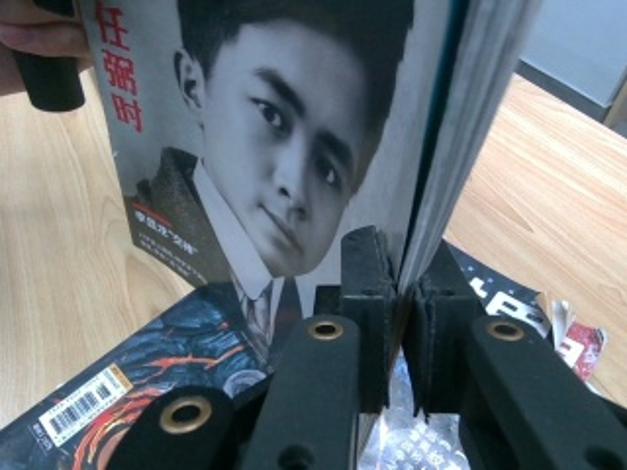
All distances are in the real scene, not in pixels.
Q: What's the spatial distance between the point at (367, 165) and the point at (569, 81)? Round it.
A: 171 cm
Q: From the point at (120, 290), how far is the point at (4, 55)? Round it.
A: 15 cm
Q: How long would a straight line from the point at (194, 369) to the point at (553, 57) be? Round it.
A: 171 cm
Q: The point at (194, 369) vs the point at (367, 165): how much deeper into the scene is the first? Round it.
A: 13 cm
